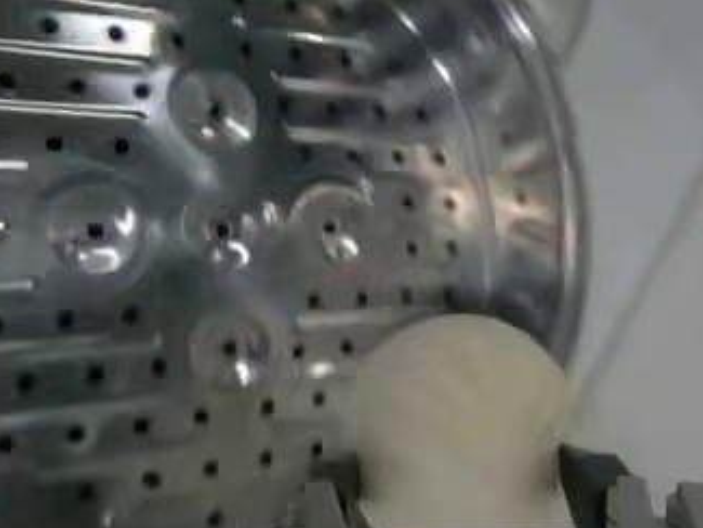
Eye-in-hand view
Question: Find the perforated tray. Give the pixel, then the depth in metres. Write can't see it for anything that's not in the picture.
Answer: <146, 241>, 0.31 m

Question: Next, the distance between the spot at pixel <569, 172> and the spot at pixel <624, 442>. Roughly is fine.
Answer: 0.29 m

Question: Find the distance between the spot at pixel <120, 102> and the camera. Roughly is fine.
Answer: 0.31 m

